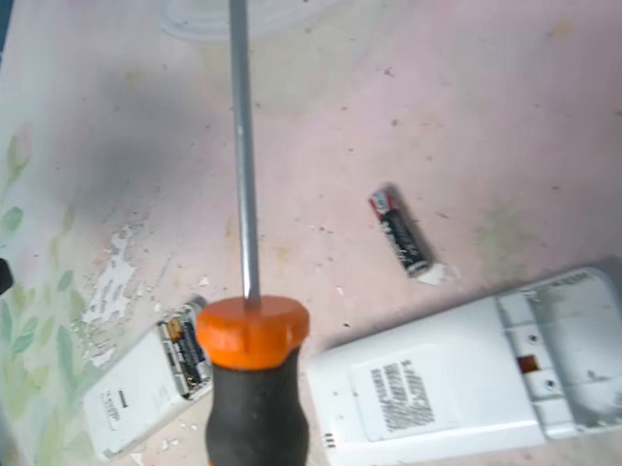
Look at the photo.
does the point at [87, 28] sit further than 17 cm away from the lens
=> Yes.
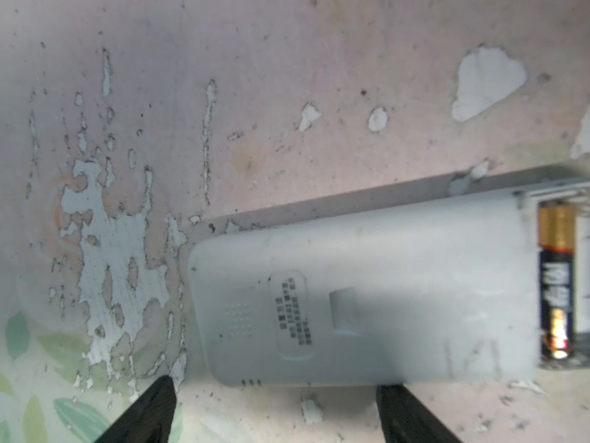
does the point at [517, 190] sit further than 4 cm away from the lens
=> Yes.
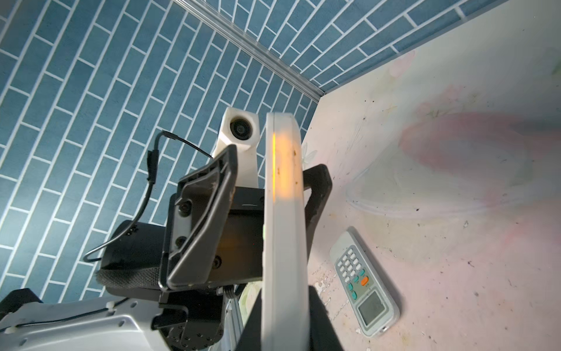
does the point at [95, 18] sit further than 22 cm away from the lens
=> Yes.
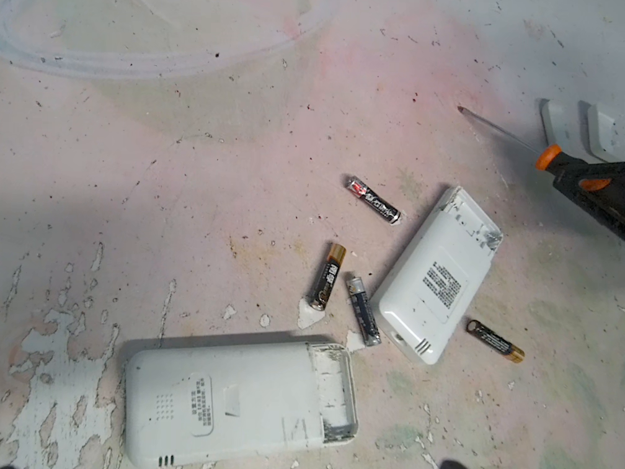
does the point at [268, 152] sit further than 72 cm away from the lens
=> No.
